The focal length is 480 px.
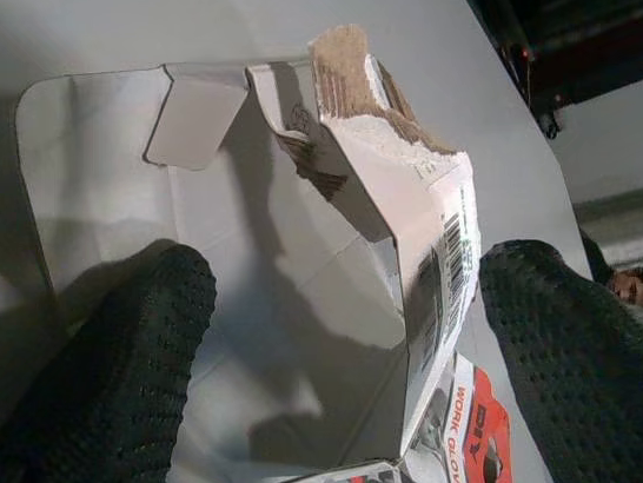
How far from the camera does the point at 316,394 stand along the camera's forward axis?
124 millimetres

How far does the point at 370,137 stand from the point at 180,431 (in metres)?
0.071

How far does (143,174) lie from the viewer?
3.87 inches

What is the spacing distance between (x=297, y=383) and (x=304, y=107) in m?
0.069

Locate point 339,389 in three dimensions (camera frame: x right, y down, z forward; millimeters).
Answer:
(5, 39, 128)

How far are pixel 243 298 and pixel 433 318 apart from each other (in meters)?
0.047

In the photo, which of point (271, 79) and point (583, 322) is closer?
point (583, 322)

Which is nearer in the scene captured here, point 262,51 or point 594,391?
point 594,391

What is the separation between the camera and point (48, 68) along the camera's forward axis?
0.291 ft

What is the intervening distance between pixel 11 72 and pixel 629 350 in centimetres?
10.9

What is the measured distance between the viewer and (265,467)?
107 millimetres

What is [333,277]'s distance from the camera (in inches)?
5.76

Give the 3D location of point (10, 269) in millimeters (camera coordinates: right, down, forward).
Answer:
(-52, 5, 77)

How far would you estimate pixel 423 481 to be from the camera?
0.160 meters

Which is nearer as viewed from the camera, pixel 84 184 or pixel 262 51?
pixel 84 184

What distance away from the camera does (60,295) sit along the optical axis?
0.081 m

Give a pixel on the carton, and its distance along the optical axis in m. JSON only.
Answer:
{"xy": [311, 300], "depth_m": 0.138}

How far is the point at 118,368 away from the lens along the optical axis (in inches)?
2.46
